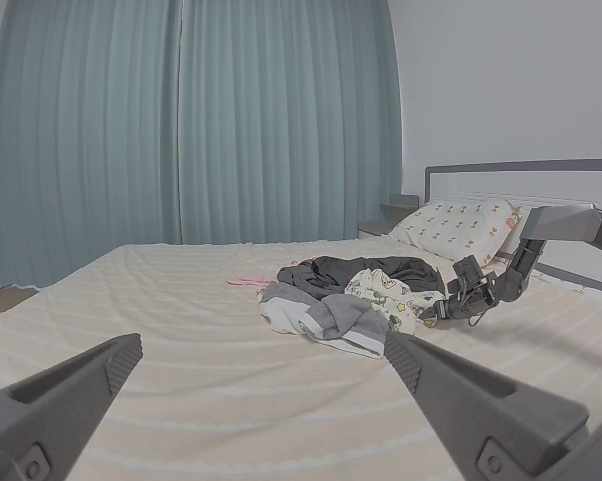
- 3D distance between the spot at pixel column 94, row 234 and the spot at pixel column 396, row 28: 2.80 m
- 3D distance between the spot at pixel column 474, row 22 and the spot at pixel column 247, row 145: 1.59 m
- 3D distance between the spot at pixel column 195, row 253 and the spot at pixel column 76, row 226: 1.02 m
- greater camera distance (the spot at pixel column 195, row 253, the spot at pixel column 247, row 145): the spot at pixel column 247, row 145
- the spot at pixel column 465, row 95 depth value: 1.25 m
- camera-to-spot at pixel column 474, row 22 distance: 1.01 m
